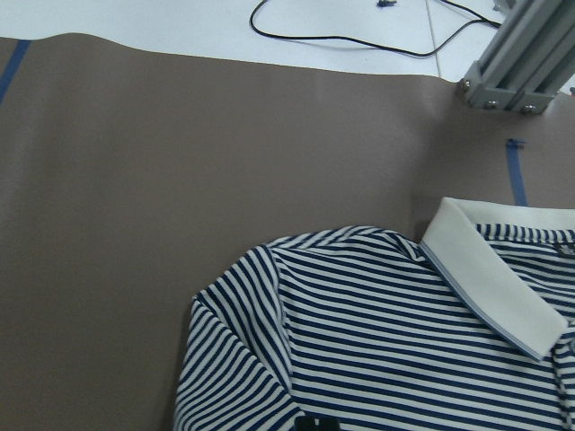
the spot at (261, 45) z distance from camera ... 517mm
the spot at (292, 409) camera distance ... 191mm
camera-to-spot at (265, 278) distance ... 252mm
Euclidean distance the spot at (292, 409) to the spot at (8, 250) ... 200mm
the spot at (8, 250) depth from viewpoint ... 259mm
3D dist the spot at (556, 311) to the spot at (265, 278) ... 192mm
further back: the spot at (477, 92) or the spot at (420, 252) ... the spot at (477, 92)
the spot at (556, 311) distance from viewpoint ... 273mm
